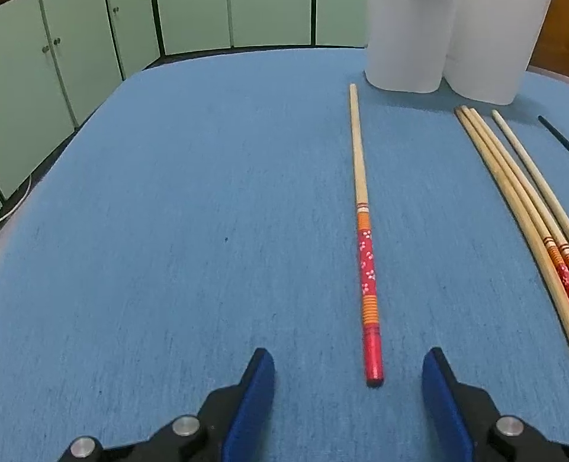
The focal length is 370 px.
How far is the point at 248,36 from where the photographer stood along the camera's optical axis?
1.883 m

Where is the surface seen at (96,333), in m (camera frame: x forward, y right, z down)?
(0.144, -0.087, 0.043)

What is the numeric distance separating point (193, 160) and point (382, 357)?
0.170 m

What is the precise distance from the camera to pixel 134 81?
1.196 feet

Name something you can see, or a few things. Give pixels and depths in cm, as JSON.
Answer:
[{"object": "red-ended bamboo chopstick", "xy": [363, 231], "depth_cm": 16.7}, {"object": "blue cloth-covered desk", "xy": [141, 249], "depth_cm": 17.8}]

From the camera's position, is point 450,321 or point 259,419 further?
point 450,321

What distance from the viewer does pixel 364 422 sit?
0.108m

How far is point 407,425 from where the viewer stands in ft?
0.346

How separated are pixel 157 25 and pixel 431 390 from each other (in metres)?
2.370

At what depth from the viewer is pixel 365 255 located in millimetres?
155

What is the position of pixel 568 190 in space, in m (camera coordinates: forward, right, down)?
(0.188, 0.186, -0.033)

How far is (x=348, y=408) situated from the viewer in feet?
0.371

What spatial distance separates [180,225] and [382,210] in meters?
0.105

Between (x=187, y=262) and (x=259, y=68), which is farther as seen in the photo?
(x=259, y=68)

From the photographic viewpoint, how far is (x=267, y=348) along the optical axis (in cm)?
13.3

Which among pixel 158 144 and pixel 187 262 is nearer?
pixel 187 262

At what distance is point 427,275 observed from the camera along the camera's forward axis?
150 mm

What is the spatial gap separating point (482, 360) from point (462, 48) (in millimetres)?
259
